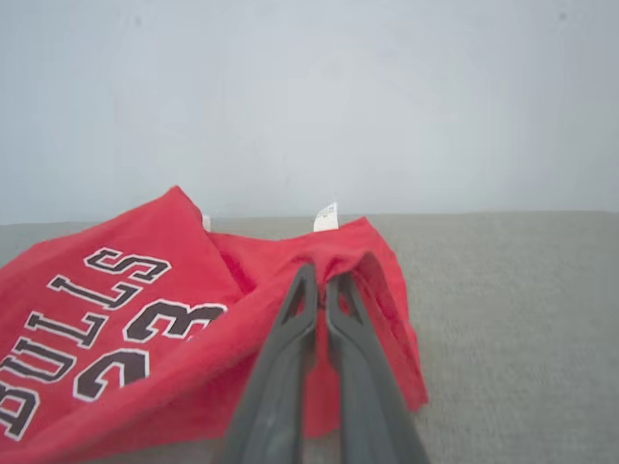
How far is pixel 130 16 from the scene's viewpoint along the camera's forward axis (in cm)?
52.6

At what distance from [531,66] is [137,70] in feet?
1.93

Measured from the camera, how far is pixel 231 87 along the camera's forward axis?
55.0cm

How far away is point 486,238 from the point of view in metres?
0.29

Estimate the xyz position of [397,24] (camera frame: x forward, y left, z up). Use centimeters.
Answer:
(46.8, -12.1, 28.1)

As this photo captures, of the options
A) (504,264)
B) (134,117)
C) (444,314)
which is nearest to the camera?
(444,314)

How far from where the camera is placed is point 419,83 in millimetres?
496

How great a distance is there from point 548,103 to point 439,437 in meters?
0.52

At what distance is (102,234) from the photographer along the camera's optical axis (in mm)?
311

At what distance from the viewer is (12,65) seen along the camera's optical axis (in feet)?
1.95

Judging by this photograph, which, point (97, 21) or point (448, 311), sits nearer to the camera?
point (448, 311)

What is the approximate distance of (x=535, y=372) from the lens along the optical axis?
171 mm

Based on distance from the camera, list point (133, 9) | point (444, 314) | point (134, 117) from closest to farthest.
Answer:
point (444, 314)
point (133, 9)
point (134, 117)

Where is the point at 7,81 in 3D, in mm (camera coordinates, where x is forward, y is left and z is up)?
(609, 516, 257)

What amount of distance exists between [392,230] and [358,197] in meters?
0.28

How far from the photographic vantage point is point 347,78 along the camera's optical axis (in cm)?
51.2

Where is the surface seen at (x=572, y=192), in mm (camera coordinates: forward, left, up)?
(519, -431, 67)

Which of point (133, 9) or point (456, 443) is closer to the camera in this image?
point (456, 443)

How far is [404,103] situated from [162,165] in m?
0.43

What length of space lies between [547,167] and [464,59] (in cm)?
21.6

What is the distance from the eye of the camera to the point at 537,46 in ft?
1.46

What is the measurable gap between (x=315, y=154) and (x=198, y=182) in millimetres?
224

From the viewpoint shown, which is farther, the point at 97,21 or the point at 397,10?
the point at 97,21
